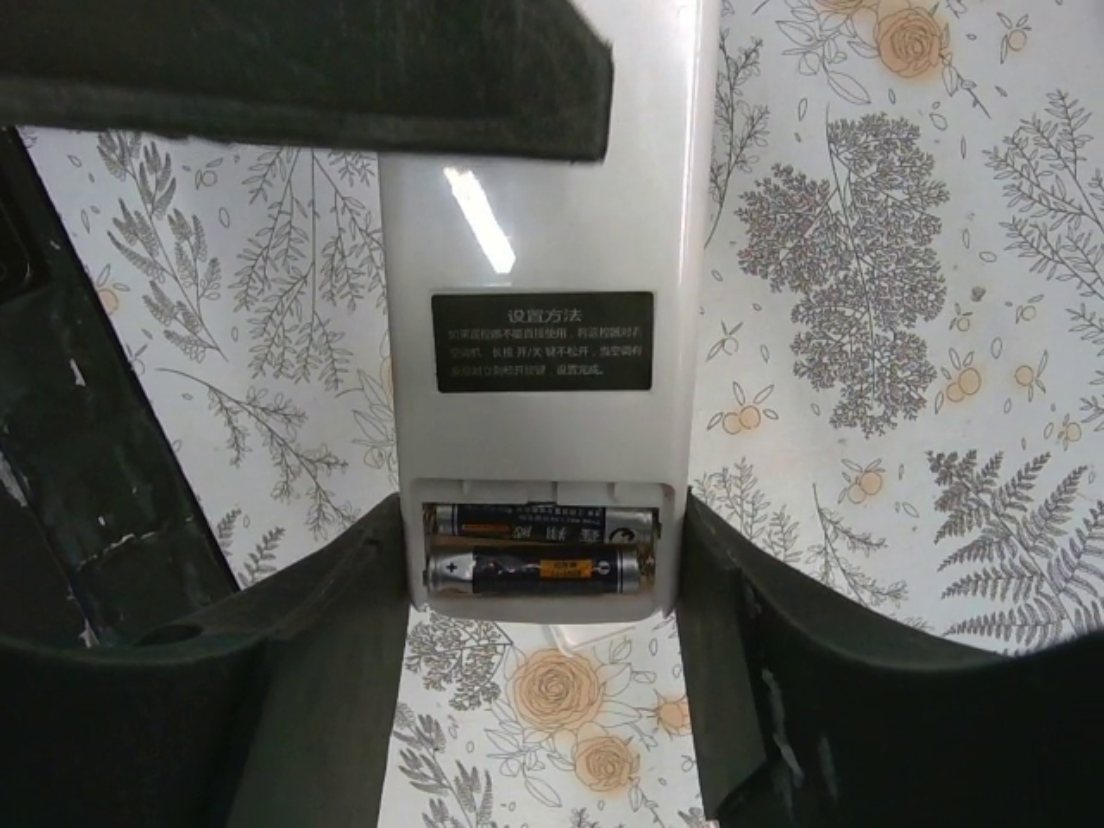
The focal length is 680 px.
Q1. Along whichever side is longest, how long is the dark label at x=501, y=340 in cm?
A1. 3.6

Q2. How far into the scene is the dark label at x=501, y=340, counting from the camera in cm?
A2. 11.3

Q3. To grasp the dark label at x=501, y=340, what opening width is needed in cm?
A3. 1.6

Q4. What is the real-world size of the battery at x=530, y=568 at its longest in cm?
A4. 4.2

